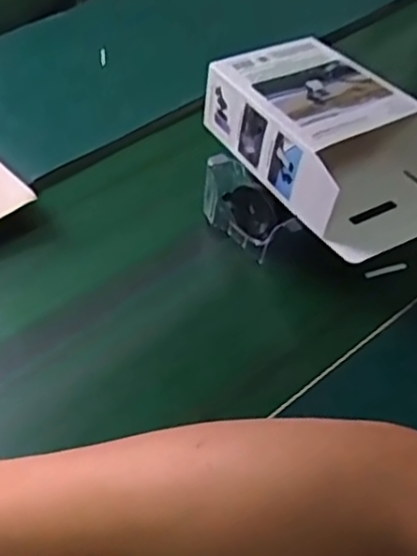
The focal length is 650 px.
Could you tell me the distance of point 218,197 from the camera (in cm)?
71.7

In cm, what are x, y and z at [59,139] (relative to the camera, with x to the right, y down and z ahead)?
(-20.0, -18.3, 88.9)

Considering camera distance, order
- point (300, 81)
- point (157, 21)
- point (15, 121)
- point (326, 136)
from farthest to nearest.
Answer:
point (157, 21)
point (15, 121)
point (300, 81)
point (326, 136)

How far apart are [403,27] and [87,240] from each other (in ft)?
1.929

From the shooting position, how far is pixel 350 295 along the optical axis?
0.681m

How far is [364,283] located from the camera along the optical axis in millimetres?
687

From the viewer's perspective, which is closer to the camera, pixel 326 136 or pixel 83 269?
pixel 326 136

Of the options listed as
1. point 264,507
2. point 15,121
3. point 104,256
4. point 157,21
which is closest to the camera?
point 264,507

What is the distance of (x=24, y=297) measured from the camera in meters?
0.791

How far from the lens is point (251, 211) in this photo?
0.693m

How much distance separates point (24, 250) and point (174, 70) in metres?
0.368

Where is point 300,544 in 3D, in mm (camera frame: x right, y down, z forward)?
(36, 105, 250)

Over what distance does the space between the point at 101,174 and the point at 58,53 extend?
1.047ft

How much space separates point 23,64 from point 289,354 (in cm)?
58.8

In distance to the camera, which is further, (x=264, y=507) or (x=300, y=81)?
(x=300, y=81)

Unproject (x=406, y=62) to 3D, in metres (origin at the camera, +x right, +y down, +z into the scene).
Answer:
(0.287, -0.312, 1.043)

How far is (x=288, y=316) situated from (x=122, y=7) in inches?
25.88

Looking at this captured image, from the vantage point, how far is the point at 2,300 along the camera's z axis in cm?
79.2

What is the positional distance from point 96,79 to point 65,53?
0.073 m

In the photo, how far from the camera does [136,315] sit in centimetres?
76.8

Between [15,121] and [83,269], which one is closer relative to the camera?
[83,269]

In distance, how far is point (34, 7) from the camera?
1.871m

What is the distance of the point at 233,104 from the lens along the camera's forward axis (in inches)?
27.23
